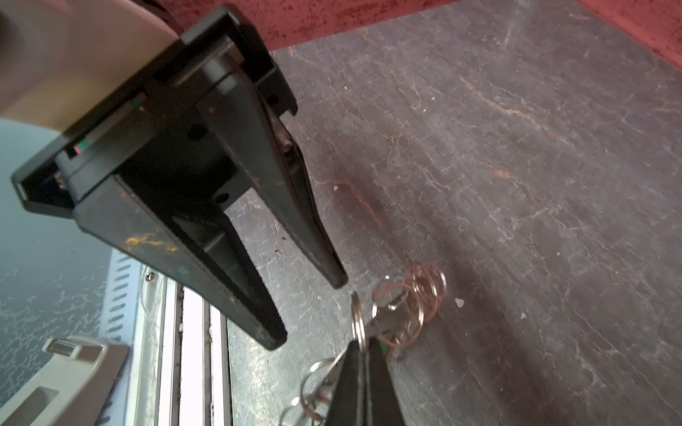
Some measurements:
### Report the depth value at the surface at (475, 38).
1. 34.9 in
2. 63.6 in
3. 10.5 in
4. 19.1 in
4. 19.1 in

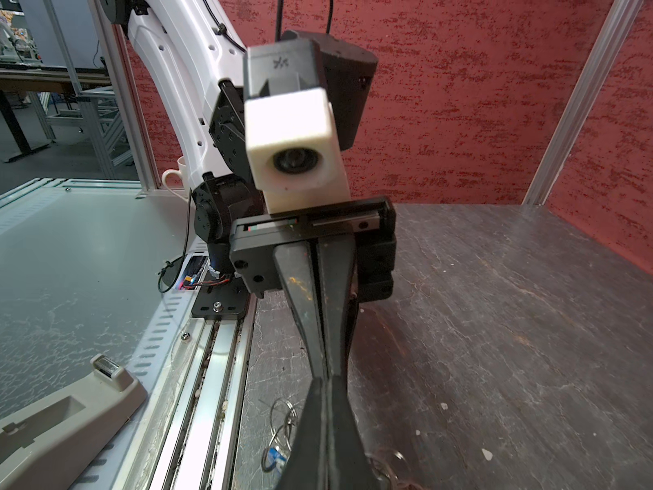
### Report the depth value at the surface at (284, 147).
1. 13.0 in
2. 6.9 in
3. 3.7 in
3. 3.7 in

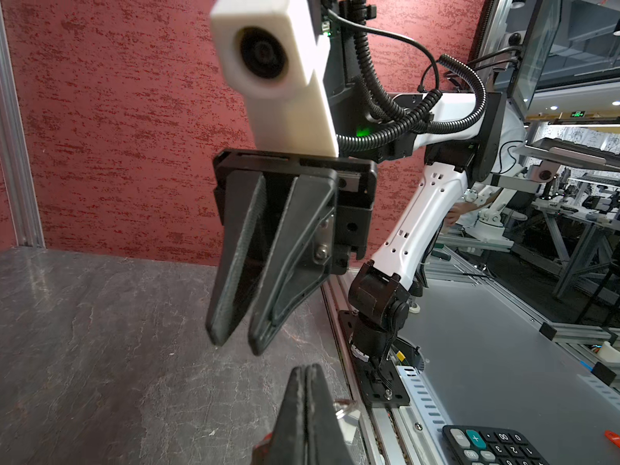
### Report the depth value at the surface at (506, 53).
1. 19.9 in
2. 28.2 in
1. 19.9 in

